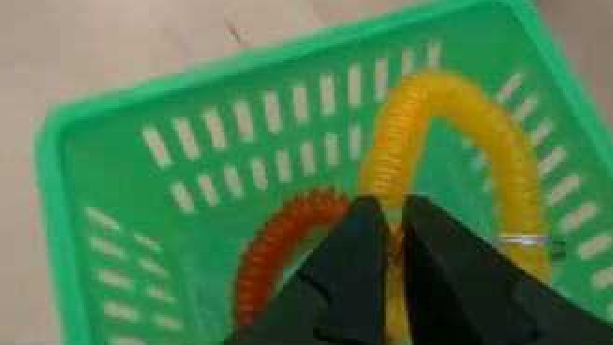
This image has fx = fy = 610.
Along the camera's viewing axis, pixel (40, 226) is 7.1 inches out.
The camera is separated from the orange coil at pixel (278, 258) by 6.4 inches.
In camera coordinates, pixel (177, 166) has a depth of 5.9 inches.
The distance from the camera to pixel (71, 187) exceeds that to pixel (349, 224) by 1.3 inches.
In camera coordinates, pixel (112, 96) has a depth of 5.1 inches.
Pixel (209, 179) sits 6.4 inches from the camera.
Relative to the camera, pixel (217, 321) sits at a depth of 6.5 inches.
